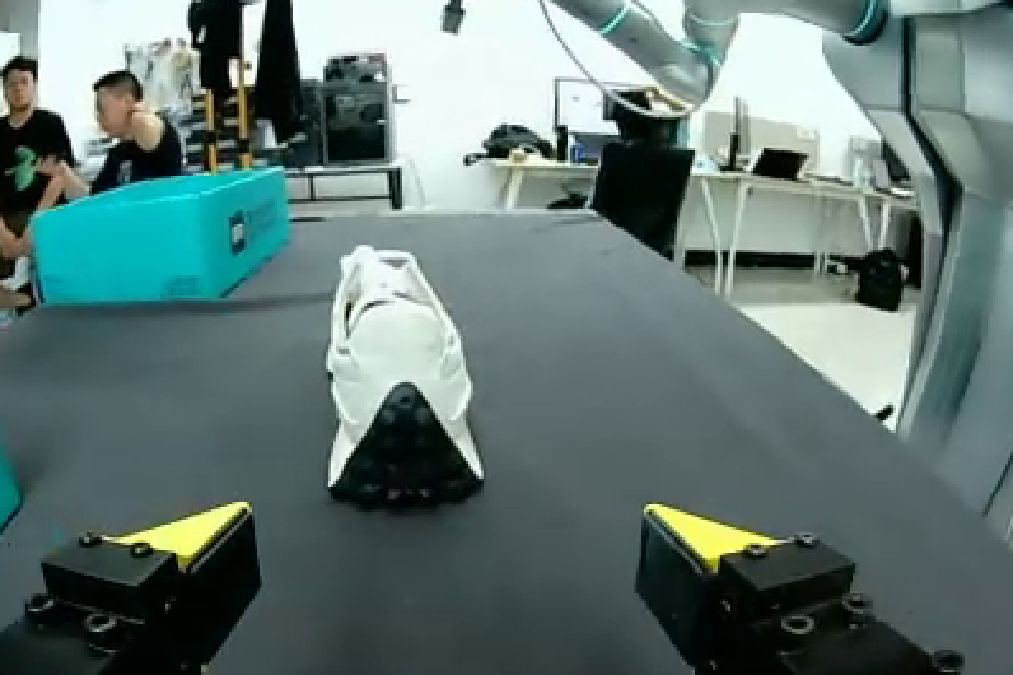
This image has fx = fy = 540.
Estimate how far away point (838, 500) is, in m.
0.27
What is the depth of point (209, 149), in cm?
273.5
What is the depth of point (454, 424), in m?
0.30
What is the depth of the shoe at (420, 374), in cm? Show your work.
Actual span ≈ 7.9 cm
Endpoints: (330, 378), (470, 372)
Apparent span = √((470 − 330)² + (378 − 372)²) = 140 px
Depth = focal length × actual span / apparent span = 540 × 7.9 / 140 = 30.5 cm
